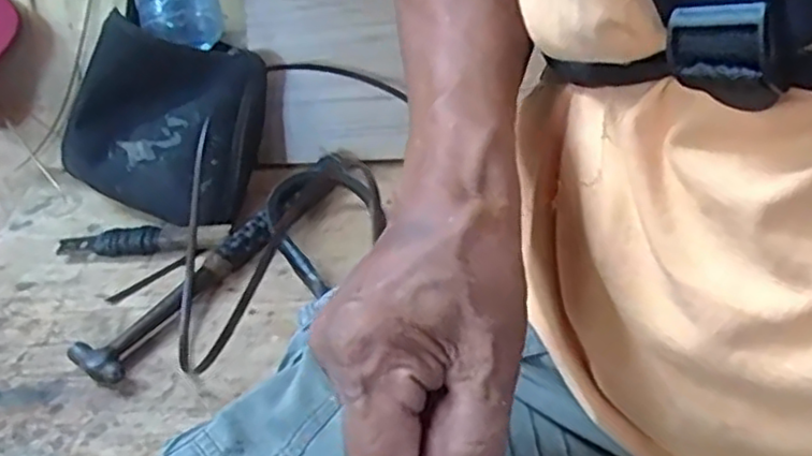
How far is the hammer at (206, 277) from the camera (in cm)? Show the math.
Edge pixels: (76, 366), (337, 163)
True size across the view ≈ 28.7 cm
Size in the image = √((337 − 76)² + (366 − 163)²) = 331 px
Focal length ≈ 720 px
Depth = focal length × true size / size in the image = 720 × 28.7 / 331 = 62.4 cm
